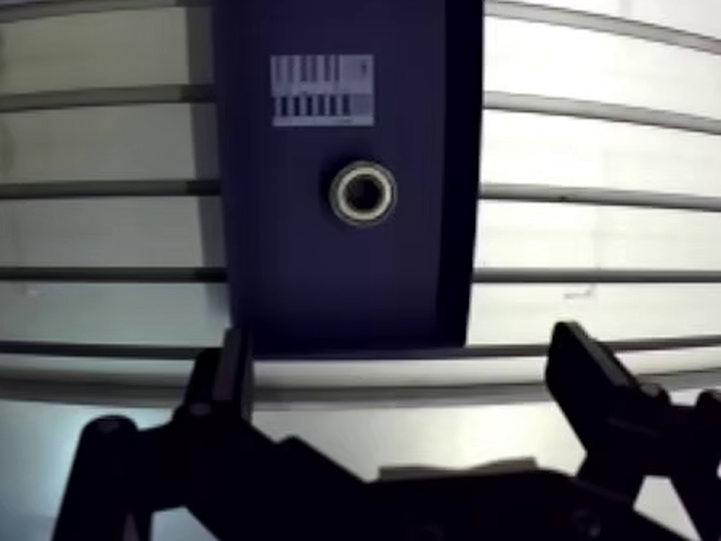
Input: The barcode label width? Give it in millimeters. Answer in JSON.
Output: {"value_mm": 36}
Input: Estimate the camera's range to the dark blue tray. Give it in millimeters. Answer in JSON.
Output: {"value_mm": 335}
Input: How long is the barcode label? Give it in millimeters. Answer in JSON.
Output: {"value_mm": 52}
